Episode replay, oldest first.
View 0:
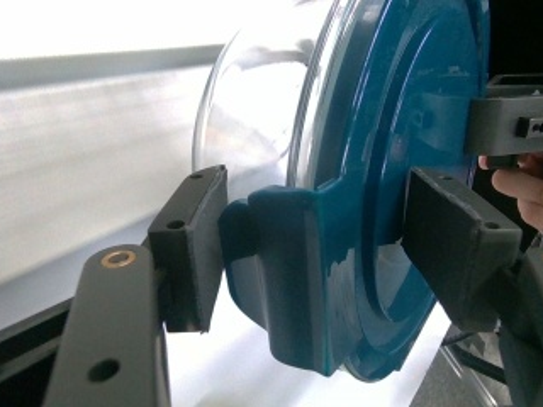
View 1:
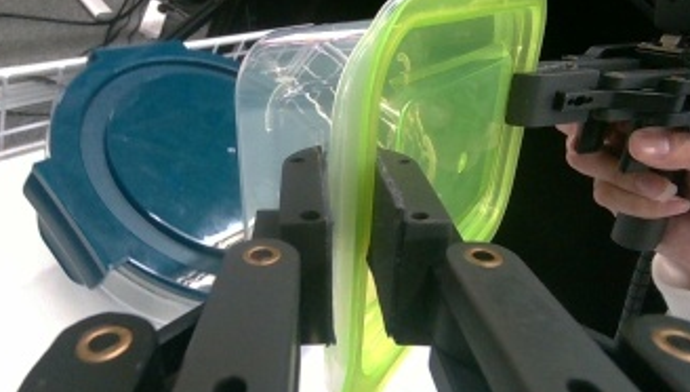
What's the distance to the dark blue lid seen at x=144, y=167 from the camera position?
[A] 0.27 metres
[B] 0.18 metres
[B] 0.18 metres
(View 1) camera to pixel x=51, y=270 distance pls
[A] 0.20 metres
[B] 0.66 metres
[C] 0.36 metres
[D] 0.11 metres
[A] 0.20 metres
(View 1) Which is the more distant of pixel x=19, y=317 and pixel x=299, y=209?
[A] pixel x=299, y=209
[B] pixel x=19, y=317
[B] pixel x=19, y=317
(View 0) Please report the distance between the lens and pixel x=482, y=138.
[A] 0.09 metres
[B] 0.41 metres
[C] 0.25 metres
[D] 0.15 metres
[D] 0.15 metres
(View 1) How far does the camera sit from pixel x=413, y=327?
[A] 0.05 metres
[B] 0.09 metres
[B] 0.09 metres
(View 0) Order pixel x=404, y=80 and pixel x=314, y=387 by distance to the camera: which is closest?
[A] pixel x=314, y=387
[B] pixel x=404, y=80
[B] pixel x=404, y=80
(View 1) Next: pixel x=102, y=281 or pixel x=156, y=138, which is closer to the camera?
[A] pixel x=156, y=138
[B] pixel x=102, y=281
[B] pixel x=102, y=281
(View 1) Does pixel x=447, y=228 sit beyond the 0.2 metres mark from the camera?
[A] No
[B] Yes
[A] No
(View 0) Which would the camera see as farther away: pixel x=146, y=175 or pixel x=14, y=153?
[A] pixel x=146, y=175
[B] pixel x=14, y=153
[A] pixel x=146, y=175
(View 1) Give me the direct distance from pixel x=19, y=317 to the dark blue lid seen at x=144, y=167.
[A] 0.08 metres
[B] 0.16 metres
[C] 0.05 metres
[A] 0.08 metres
